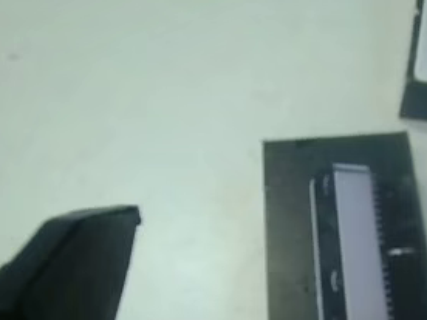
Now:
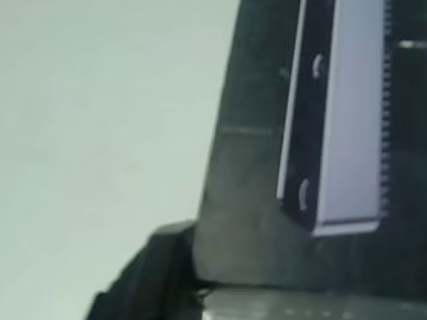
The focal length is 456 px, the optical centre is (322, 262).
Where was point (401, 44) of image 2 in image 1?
moved
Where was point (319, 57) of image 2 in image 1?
moved
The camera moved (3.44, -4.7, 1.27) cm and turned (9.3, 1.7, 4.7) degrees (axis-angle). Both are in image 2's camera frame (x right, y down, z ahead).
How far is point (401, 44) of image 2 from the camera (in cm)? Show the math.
Match in image 1: it moved, so can't triangulate
Estimated depth ~ 13.4 cm
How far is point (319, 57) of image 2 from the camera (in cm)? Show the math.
Match in image 1: it moved, so can't triangulate
Estimated depth ~ 13.1 cm
